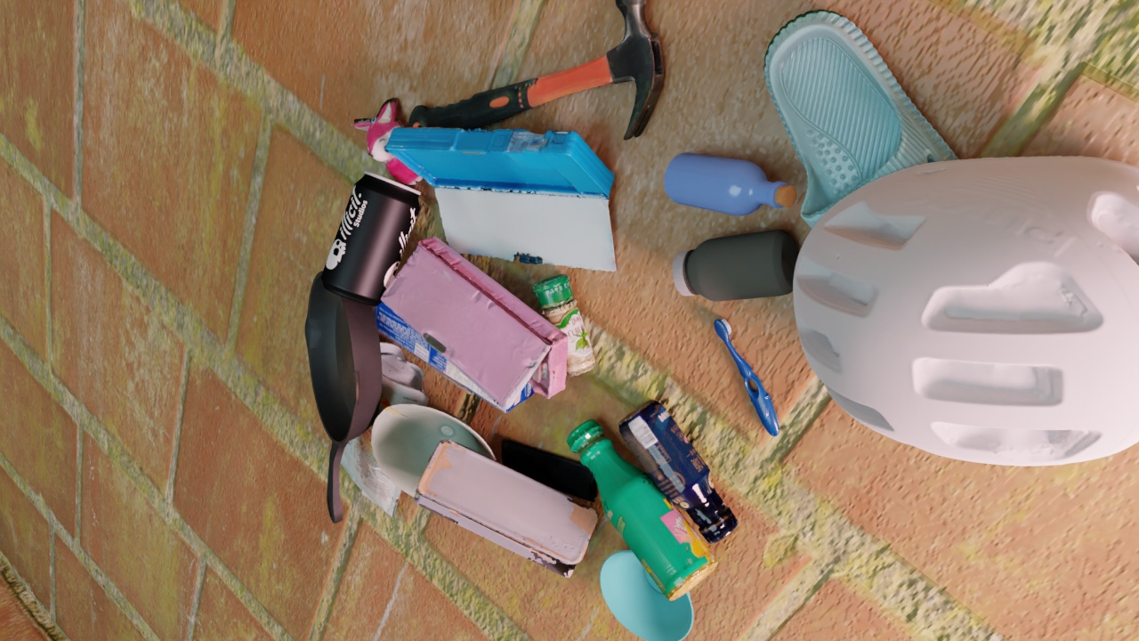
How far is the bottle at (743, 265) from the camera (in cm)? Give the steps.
Opposite edges: (672, 271), (797, 258)
Physical size ≈ 11.6 cm
Apparent size = √((797 − 672)² + (271 − 258)²) = 126 px
Focal length ≈ 820 px
Depth = focal length × physical size ÷ apparent size = 820 × 11.6 ÷ 126 = 75.5 cm
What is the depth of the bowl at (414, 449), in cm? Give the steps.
Opposite edges: (384, 473), (475, 431)
Physical size ≈ 13.1 cm
Apparent size = √((475 − 384)² + (473 − 431)²) = 100 px
Depth = focal length × physical size ÷ apparent size = 820 × 13.1 ÷ 100 = 107.4 cm
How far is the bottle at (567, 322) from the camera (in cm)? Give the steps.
Opposite edges: (548, 277), (583, 373)
Physical size ≈ 11.3 cm
Apparent size = √((583 − 548)² + (373 − 277)²) = 102 px
Depth = focal length × physical size ÷ apparent size = 820 × 11.3 ÷ 102 = 90.8 cm
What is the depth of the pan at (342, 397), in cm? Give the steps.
Opposite edges: (311, 289), (341, 520)
Physical size ≈ 31.3 cm
Apparent size = √((341 − 311)² + (520 − 289)²) = 233 px
Depth = focal length × physical size ÷ apparent size = 820 × 31.3 ÷ 233 = 110.2 cm
